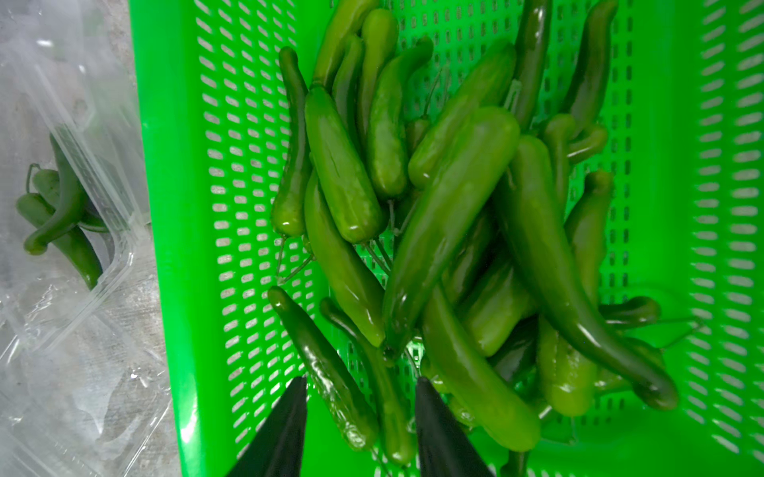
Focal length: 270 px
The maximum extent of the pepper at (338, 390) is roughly 10 cm.
